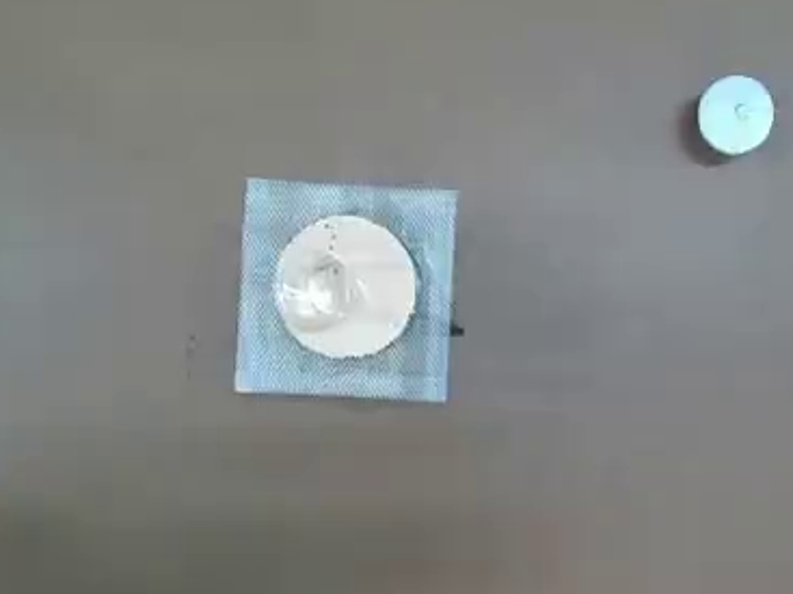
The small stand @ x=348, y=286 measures 8.3 cm across.
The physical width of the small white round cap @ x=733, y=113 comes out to 5.3 cm.
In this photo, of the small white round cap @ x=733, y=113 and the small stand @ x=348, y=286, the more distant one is the small white round cap.
